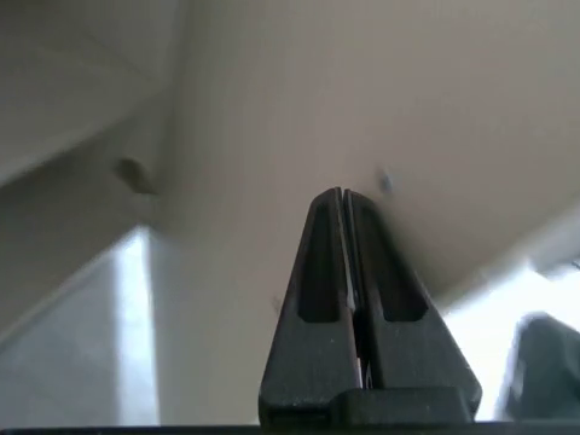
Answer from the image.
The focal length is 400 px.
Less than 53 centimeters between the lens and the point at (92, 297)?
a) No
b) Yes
a
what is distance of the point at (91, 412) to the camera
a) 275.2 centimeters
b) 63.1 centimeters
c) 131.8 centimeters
b
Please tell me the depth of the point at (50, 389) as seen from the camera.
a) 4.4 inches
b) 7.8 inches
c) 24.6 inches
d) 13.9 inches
c
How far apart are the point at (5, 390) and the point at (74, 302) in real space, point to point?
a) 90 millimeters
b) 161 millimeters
b
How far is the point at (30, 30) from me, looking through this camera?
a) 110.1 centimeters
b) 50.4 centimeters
b
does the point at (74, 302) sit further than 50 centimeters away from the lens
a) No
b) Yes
b
